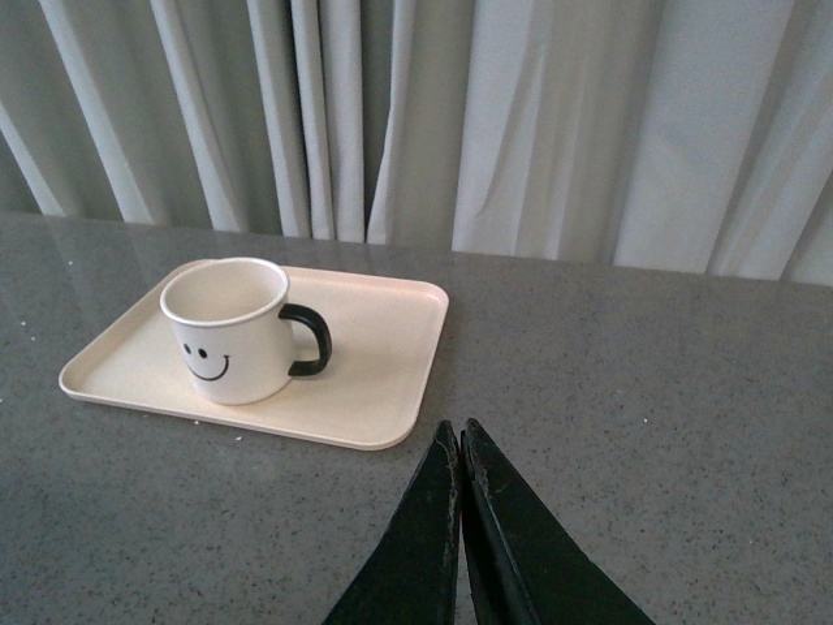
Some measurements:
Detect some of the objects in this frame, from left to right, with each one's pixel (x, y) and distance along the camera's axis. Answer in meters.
- white smiley mug: [229, 318], 0.454 m
- beige tray: [385, 332], 0.501 m
- white curtain: [694, 136], 0.488 m

